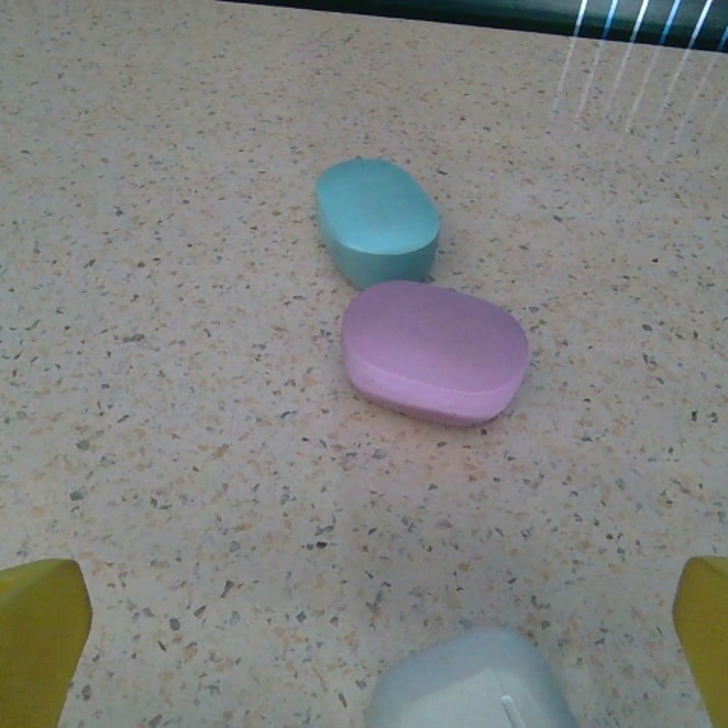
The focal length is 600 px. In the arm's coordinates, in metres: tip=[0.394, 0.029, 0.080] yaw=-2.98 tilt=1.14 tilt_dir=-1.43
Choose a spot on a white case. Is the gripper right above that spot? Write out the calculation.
White case: at (469, 687)
Where the gripper would land: (366, 685)
Error right in the image ≈ 0.025 m
Error up in the image ≈ -0.001 m
Image right, in the arm's axes = (cos(yaw), sin(yaw)) = (cos(-2.98), sin(-2.98)) = (-0.987, -0.161)
Image up, in the arm's axes = (-sin(yaw), cos(yaw)) = (0.161, -0.987)
Move = error right × image right + error up × image up = 0.025 × (-0.987, -0.161) + (-0.001) × (0.161, -0.987) = (-0.025, -0.003) m
Goal = tip + move = (0.394, 0.029) + (-0.025, -0.003) = (0.369, 0.026) m
Length of the move = √((-0.025)² + (-0.003)²) = 0.025 m
Lined up (within 0.02 m)? 0.025 ≥ 0.02, so no
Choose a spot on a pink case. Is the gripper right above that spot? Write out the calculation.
Pink case: at (436, 349)
Where the gripper would land: (366, 685)
Error right in the image ≈ 0.019 m
Error up in the image ≈ 0.086 m
Image right, in the arm's axes = (cos(yaw), sin(yaw)) = (cos(-2.98), sin(-2.98)) = (-0.987, -0.161)
Image up, in the arm's axes = (-sin(yaw), cos(yaw)) = (0.161, -0.987)
Move = error right × image right + error up × image up = 0.019 × (-0.987, -0.161) + 0.086 × (0.161, -0.987) = (-0.005, -0.088) m
Goal = tip + move = (0.394, 0.029) + (-0.005, -0.088) = (0.389, -0.059) m
Length of the move = √((-0.005)² + (-0.088)²) = 0.088 m
Lined up (within 0.02 m)? 0.088 ≥ 0.02, so no
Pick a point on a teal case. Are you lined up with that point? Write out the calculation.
Teal case: at (376, 220)
Where the gripper would land: (366, 685)
Error right in the image ≈ 0.002 m
Error up in the image ≈ 0.147 m
Image right, in the arm's axes = (cos(yaw), sin(yaw)) = (cos(-2.98), sin(-2.98)) = (-0.987, -0.161)
Image up, in the arm's axes = (-sin(yaw), cos(yaw)) = (0.161, -0.987)
Move = error right × image right + error up × image up = 0.002 × (-0.987, -0.161) + 0.147 × (0.161, -0.987) = (0.022, -0.145) m
Goal = tip + move = (0.394, 0.029) + (0.022, -0.145) = (0.416, -0.116) m
Length of the move = √(0.022² + (-0.145)²) = 0.147 m
Lined up (within 0.02 m)? 0.147 ≥ 0.02, so no
